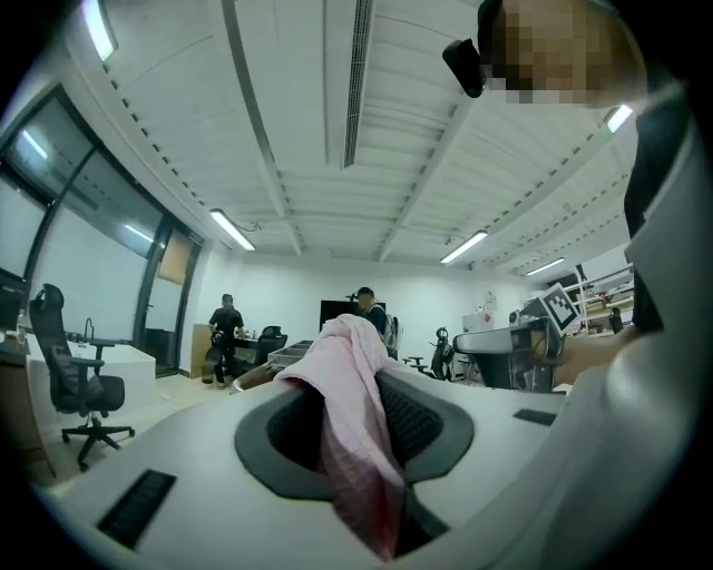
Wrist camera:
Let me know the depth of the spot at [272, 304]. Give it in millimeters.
That's 3444 mm.
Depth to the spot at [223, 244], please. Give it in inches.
121.3 in, roughly.
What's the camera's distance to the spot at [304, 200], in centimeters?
Estimated at 233.8 cm.
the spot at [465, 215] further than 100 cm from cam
Yes.
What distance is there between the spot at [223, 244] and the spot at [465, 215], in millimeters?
It comes to 4798 mm.
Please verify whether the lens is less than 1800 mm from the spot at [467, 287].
No.
